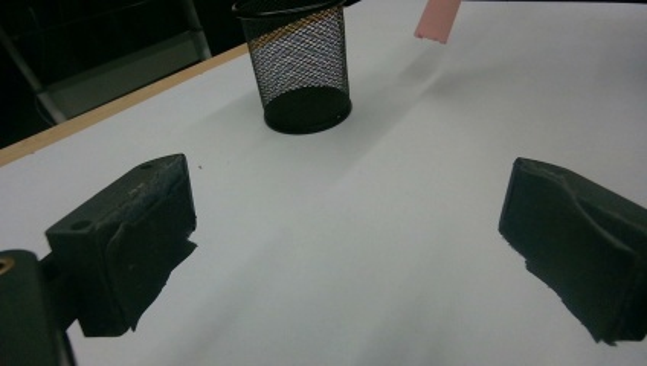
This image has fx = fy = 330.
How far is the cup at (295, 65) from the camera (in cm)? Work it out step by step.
Real size ≈ 7.5 cm
Endpoints: (253, 68), (346, 63)
Size in the image = √((346 − 253)² + (68 − 63)²) = 93 px
Depth = focal length × real size / size in the image = 330 × 7.5 / 93 = 26.6 cm
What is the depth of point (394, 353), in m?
0.140
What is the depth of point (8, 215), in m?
0.246
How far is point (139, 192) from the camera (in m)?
0.067
